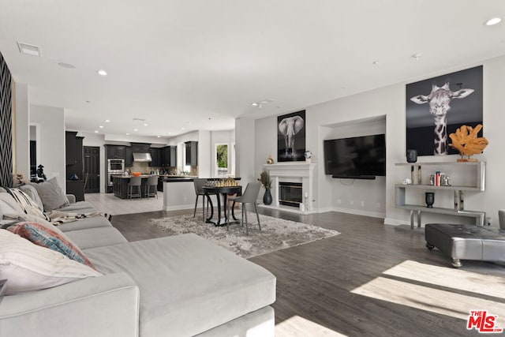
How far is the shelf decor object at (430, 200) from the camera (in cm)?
461.7
